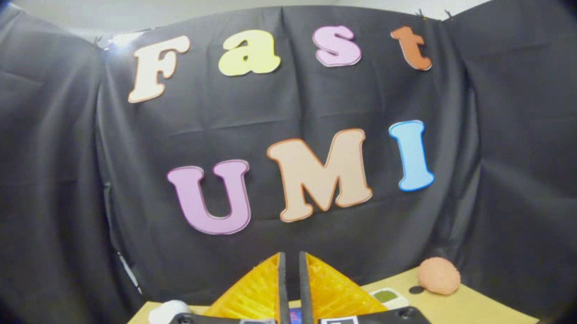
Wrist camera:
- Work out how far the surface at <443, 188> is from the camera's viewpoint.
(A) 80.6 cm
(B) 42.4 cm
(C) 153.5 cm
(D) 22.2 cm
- (A) 80.6 cm
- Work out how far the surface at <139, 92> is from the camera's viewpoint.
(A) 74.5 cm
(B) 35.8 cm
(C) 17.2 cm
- (A) 74.5 cm
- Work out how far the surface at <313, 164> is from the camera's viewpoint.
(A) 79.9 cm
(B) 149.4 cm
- (A) 79.9 cm
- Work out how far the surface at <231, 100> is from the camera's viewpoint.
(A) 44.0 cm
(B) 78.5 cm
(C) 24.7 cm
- (B) 78.5 cm
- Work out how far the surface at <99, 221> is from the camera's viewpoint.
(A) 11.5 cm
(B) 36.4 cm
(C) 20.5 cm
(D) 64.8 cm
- (D) 64.8 cm
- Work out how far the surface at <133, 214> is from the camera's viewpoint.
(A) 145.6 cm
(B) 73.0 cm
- (B) 73.0 cm
